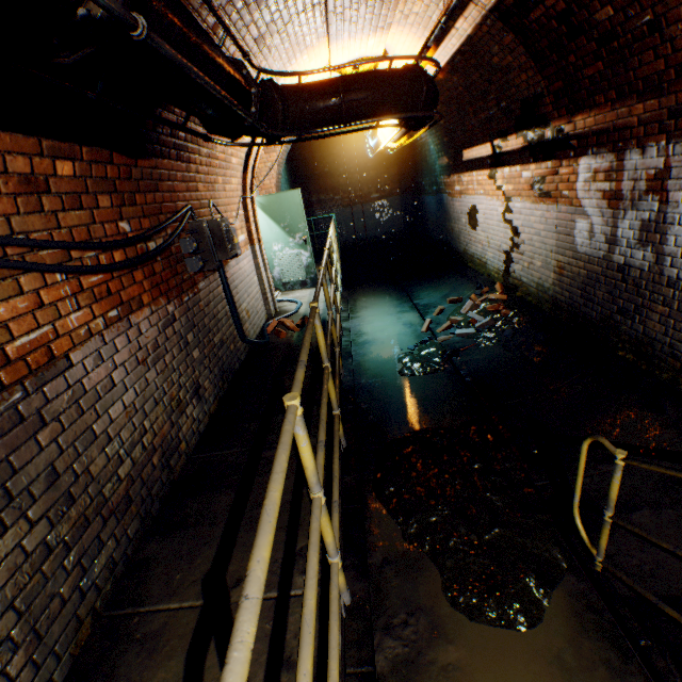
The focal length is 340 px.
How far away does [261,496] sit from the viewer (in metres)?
2.55

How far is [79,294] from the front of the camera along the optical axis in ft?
6.88

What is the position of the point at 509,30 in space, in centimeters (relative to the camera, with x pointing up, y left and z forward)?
(347, -189, 381)

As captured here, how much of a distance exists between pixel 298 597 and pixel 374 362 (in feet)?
15.0

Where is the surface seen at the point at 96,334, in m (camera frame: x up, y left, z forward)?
(0.04, 1.58, 2.21)

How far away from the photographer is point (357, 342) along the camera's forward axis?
7.16 m

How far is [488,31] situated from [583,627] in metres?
5.87

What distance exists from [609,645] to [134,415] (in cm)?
355

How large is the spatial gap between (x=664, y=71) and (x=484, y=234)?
177 inches

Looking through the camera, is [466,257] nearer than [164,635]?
No

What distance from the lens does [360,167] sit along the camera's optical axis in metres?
13.1

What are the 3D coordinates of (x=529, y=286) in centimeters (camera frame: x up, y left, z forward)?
(91, -313, 568)

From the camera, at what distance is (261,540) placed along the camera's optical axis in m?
0.82

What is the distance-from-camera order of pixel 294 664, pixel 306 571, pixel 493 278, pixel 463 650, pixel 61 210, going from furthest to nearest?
pixel 493 278, pixel 463 650, pixel 61 210, pixel 294 664, pixel 306 571

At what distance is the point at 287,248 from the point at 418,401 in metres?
4.61

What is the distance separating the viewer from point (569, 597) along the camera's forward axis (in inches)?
98.0

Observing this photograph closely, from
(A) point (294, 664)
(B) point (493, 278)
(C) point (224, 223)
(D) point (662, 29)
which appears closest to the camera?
(A) point (294, 664)

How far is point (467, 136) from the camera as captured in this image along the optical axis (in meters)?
6.75

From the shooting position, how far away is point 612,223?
12.1 feet

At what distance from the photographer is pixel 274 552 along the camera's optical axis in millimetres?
2121

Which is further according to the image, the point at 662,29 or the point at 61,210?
the point at 662,29

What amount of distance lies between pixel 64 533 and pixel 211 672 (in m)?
1.03

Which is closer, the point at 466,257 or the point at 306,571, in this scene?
the point at 306,571
